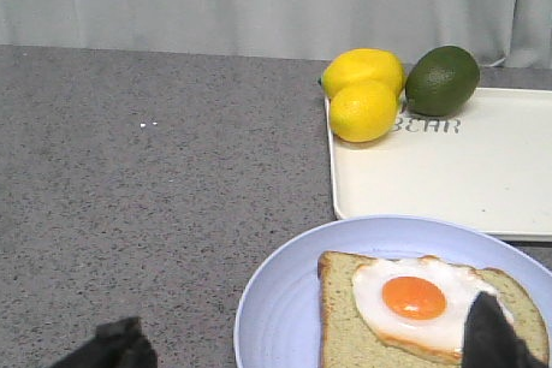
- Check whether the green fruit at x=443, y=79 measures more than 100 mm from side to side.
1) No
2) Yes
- 1)
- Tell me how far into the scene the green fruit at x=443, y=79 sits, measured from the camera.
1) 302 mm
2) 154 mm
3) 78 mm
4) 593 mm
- 4)
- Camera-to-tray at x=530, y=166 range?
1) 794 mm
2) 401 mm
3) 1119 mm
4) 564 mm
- 4)
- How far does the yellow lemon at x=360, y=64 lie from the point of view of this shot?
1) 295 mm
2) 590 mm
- 2)
